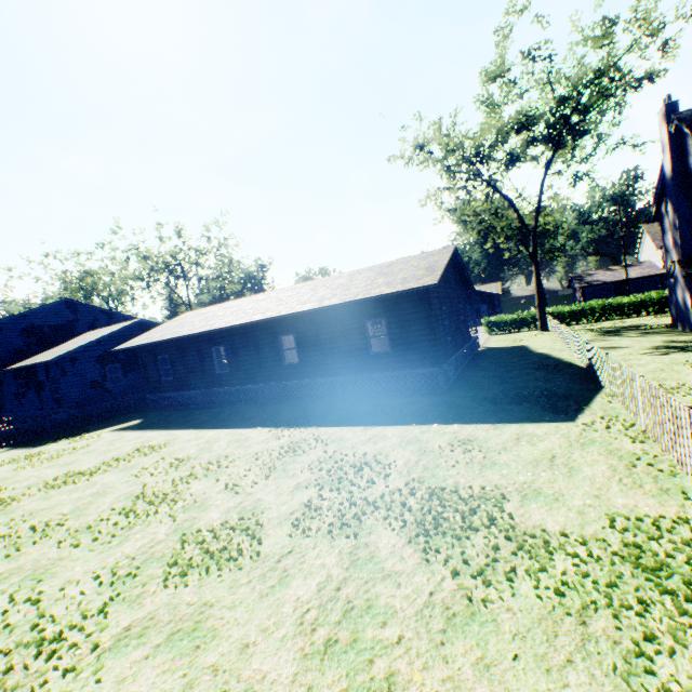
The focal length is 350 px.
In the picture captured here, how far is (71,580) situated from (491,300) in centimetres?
6321

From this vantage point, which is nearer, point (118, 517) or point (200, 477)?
point (118, 517)

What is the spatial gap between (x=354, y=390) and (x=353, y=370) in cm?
230

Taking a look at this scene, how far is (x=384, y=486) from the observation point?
7.31 m

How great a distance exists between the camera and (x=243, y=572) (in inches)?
209

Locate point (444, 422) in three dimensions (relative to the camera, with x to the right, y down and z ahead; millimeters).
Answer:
(3083, 2375, 10781)

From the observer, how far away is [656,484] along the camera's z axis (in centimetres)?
574

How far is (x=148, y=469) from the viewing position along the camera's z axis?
11.0 metres

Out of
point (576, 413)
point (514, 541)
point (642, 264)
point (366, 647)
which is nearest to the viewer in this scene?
point (366, 647)

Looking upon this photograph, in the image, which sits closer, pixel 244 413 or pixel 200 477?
pixel 200 477

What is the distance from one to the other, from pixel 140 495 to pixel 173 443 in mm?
5050

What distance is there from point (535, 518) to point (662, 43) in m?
33.9

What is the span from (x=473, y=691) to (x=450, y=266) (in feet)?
62.4

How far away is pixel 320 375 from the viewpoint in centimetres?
1736

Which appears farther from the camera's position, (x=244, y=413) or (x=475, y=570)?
(x=244, y=413)

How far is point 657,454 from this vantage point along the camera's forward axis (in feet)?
22.0

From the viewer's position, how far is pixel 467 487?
6645 millimetres

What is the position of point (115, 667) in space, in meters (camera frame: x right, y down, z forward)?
(-2.68, 3.73, 4.02)

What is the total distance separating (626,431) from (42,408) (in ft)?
111

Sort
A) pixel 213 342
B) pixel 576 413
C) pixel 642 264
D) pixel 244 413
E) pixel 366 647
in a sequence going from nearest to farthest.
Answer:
1. pixel 366 647
2. pixel 576 413
3. pixel 244 413
4. pixel 213 342
5. pixel 642 264

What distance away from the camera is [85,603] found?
5.20 metres

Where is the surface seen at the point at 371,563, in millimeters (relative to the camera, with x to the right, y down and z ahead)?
(369, 3161, 5020)

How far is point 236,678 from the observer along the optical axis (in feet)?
11.9
